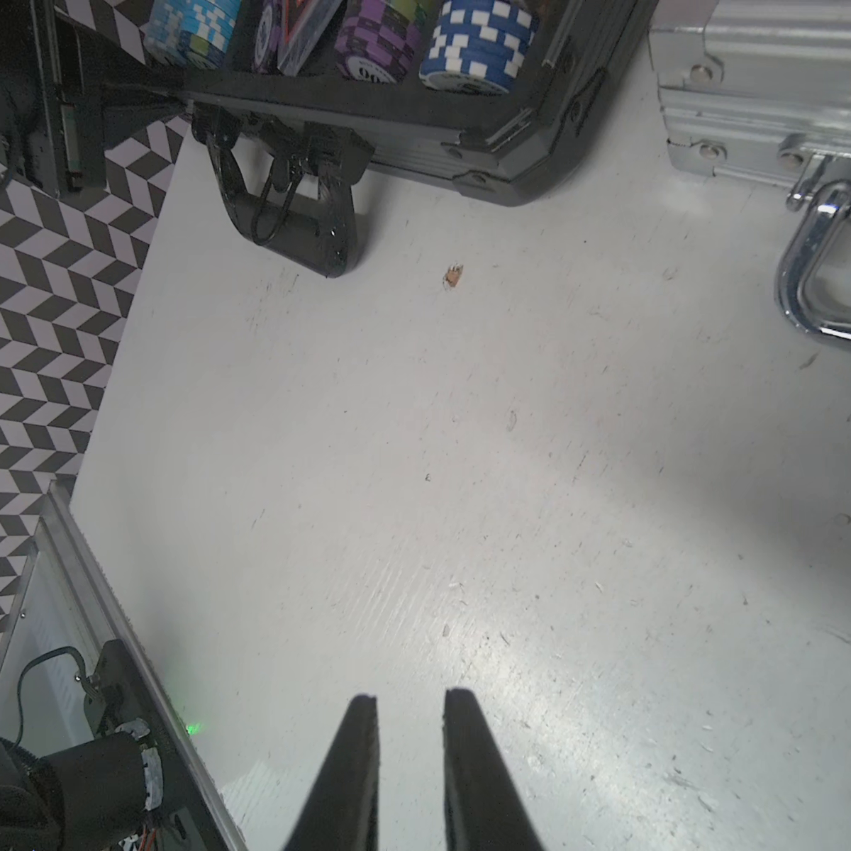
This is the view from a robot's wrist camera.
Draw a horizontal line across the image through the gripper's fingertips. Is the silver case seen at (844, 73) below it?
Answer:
no
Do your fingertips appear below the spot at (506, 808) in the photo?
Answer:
no
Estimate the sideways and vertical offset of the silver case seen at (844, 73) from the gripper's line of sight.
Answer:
10.7 centimetres to the right / 10.9 centimetres up
